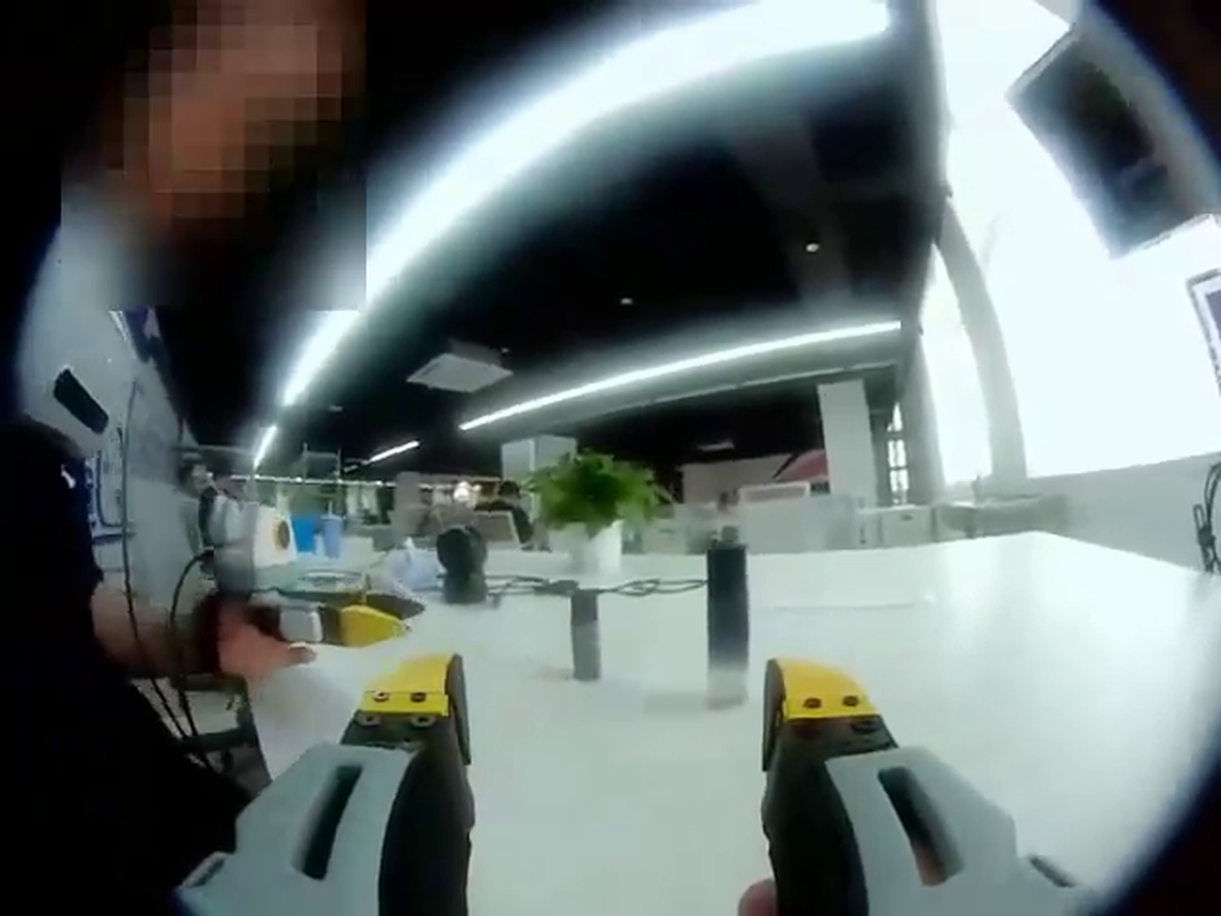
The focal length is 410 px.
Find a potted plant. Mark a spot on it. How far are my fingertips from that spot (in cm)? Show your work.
Where the fingertips would meet: at (663, 636), depth ≈ 12.8 cm
Potted plant: at (592, 491), depth ≈ 97.9 cm
Ahead = object depth - fingertip depth = 97.9 - 12.8 = 85.1 cm
Right of the fingertips ≈ -10.1 cm
Down from the fingertips ≈ -0.6 cm
Total distance = sqrt(ahead^2 + right^2 + down^2) = sqrt(85.1^2 + (-10.1)^2 + (-0.6)^2) = 85.7 cm
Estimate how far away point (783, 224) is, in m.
2.220
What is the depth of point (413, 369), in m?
3.719
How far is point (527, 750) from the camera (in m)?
0.205
